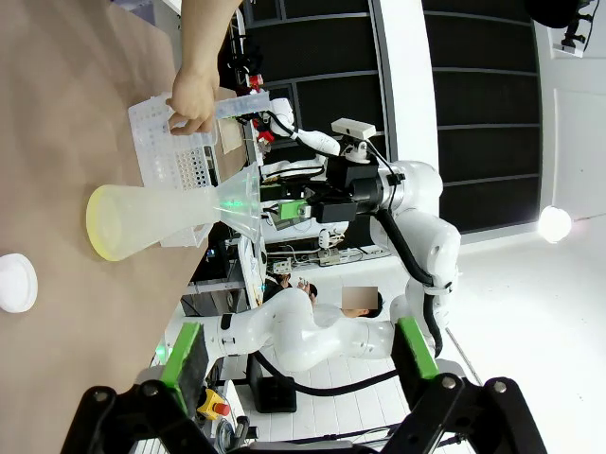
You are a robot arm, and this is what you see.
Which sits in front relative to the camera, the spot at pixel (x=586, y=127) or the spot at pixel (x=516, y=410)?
The spot at pixel (x=516, y=410)

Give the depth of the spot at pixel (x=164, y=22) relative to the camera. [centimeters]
About 288 cm

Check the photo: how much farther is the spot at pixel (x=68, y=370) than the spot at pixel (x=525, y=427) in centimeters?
About 21 cm

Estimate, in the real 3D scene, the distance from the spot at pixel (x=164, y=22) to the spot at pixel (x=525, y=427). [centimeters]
About 389 cm

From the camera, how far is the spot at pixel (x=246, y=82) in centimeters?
About 373 cm

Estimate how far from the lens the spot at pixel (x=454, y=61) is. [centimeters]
About 393 cm

